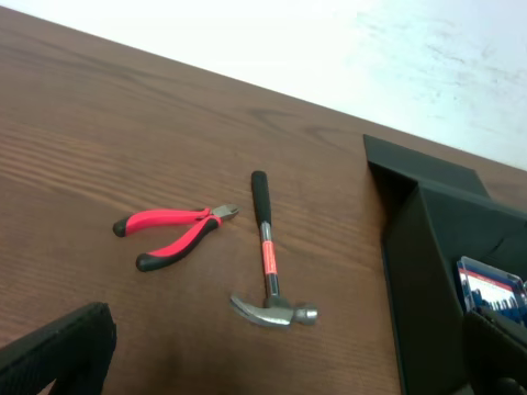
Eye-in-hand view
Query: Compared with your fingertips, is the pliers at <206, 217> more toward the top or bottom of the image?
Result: top
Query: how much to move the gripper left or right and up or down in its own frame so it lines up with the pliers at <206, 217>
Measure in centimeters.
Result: 7.2 cm to the left; 8.2 cm down
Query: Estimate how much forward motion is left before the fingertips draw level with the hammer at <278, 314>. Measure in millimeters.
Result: 130 mm
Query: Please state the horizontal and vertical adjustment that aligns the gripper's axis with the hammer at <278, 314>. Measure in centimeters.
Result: 0.8 cm to the left; 12.2 cm down
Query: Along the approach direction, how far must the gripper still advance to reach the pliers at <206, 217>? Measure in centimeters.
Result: 20.5 cm
